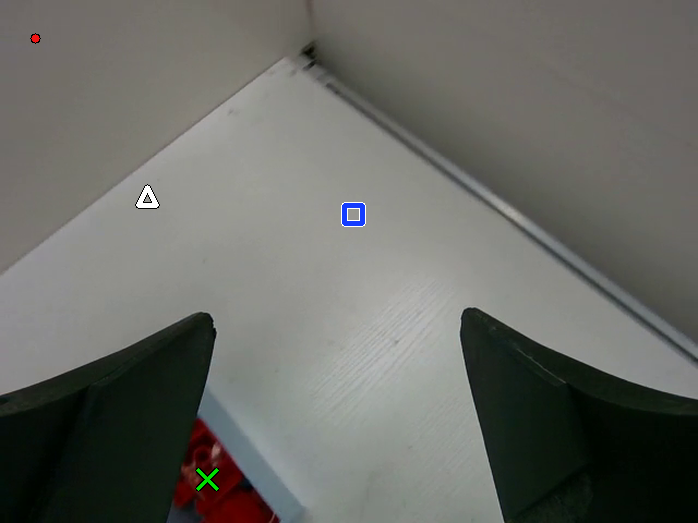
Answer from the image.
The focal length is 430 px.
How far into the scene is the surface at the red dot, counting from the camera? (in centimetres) It's roughly 38.3cm from the lens.
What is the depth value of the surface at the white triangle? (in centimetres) Approximately 53.1cm.
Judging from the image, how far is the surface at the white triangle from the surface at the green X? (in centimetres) The distance is about 35.4cm.
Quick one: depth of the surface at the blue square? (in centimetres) The surface at the blue square sits about 49.4cm away.
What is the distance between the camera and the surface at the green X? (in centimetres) Its depth is about 32.2cm.
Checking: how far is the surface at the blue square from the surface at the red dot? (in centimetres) ~34.0cm
